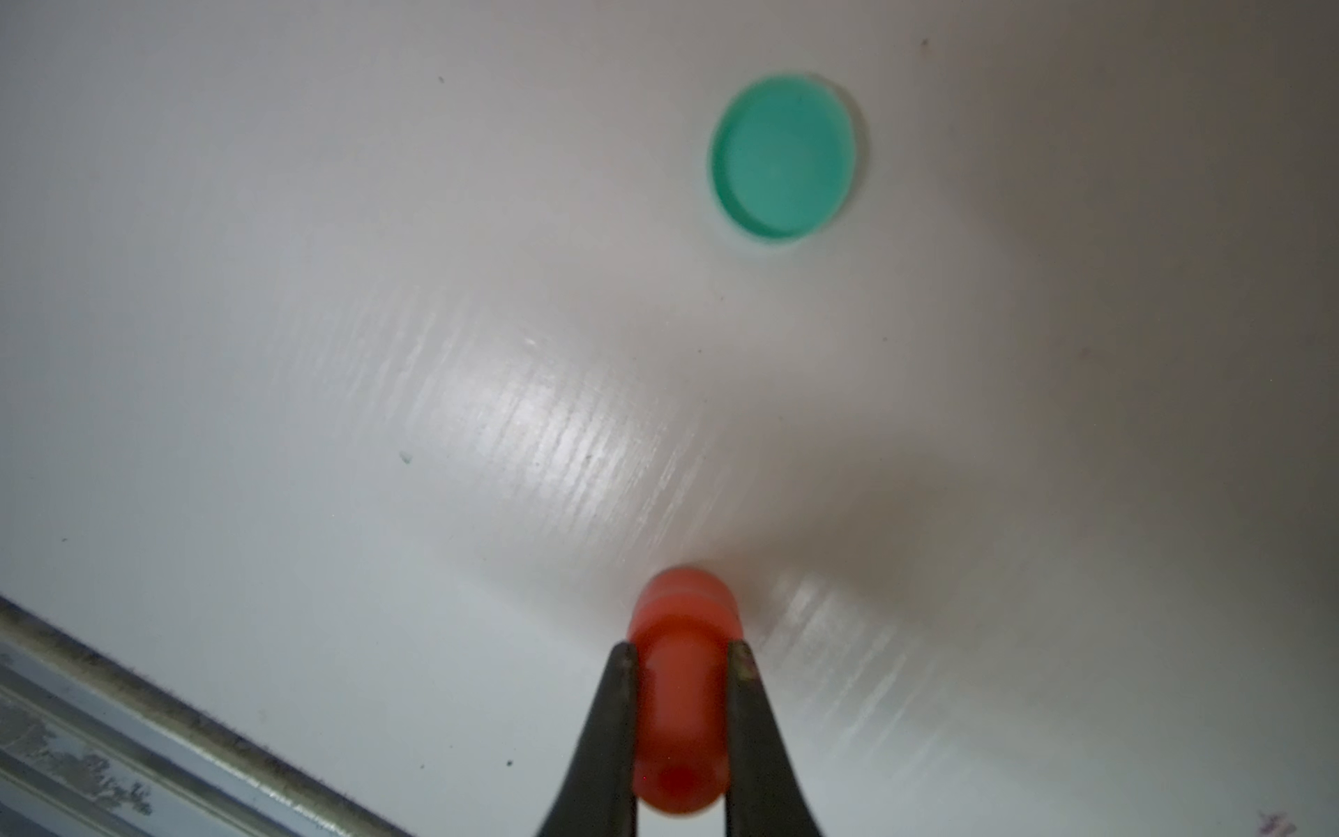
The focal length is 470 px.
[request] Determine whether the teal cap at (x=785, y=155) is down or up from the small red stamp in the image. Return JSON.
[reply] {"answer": "up"}
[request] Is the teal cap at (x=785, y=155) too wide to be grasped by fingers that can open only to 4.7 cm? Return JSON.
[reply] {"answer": false}
